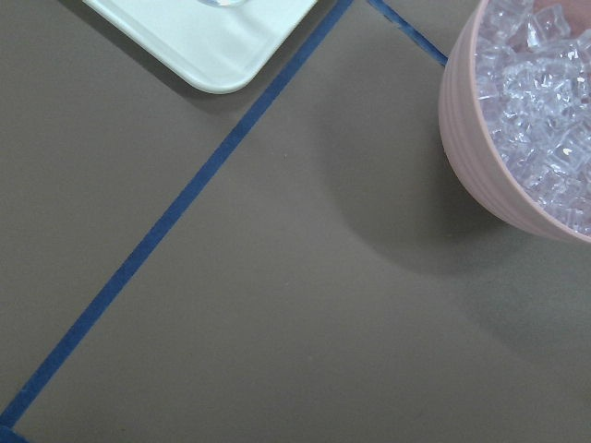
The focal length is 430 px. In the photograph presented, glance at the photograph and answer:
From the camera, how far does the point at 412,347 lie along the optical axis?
1.047 ft

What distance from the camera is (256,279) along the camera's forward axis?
0.298 metres

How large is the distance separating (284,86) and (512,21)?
165 mm

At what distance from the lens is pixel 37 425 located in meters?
0.256

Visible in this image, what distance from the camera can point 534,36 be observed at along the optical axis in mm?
309

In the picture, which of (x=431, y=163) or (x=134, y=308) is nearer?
(x=134, y=308)

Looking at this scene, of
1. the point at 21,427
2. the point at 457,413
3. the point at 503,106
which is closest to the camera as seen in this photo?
the point at 21,427

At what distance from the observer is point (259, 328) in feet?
0.966

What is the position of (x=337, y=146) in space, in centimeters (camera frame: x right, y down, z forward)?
(3.1, -5.9, 32.5)

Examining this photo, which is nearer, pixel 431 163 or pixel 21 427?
pixel 21 427

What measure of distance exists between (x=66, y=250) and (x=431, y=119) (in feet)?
0.935

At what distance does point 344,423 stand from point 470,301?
133 mm

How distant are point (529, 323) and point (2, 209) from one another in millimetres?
389

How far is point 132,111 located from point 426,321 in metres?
0.260

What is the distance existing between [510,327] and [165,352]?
262 mm

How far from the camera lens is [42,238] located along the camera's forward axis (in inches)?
10.62

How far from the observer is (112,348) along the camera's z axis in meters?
0.271

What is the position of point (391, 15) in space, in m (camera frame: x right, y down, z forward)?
(0.078, -0.171, 0.350)

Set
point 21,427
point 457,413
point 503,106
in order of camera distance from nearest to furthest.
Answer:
point 21,427 → point 503,106 → point 457,413

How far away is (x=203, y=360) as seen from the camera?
0.284 metres

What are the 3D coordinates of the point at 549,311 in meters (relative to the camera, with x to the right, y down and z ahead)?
(0.208, 0.072, 0.351)

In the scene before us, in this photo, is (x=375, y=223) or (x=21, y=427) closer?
(x=21, y=427)

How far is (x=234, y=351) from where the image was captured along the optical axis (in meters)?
0.289
